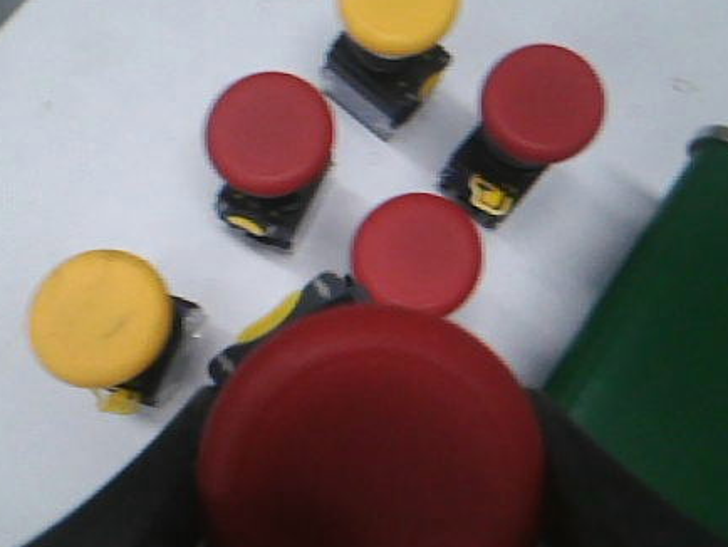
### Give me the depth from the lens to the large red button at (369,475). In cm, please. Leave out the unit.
9.4

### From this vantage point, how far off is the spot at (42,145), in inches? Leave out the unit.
12.2

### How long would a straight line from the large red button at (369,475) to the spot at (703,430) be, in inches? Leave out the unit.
6.7

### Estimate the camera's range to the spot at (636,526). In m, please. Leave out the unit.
0.082

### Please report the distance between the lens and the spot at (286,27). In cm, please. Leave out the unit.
32.6

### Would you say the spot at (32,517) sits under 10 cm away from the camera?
no

